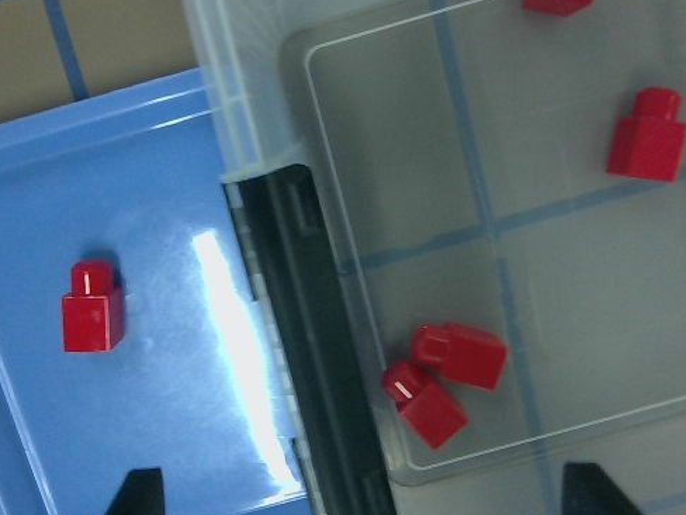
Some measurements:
[INFO] the surface at x=252, y=189 z distance from camera: 26.5 centimetres
[INFO] lens-to-surface at x=318, y=313 distance: 27.8 centimetres
[INFO] depth reading for the surface at x=544, y=144: 44.3 centimetres
[INFO] the surface at x=495, y=90 z-depth: 43.5 centimetres
[INFO] the surface at x=55, y=448 observed depth: 45.9 centimetres
[INFO] depth of the surface at x=125, y=33: 41.3 centimetres
[INFO] lens-to-surface at x=260, y=291 distance: 27.8 centimetres
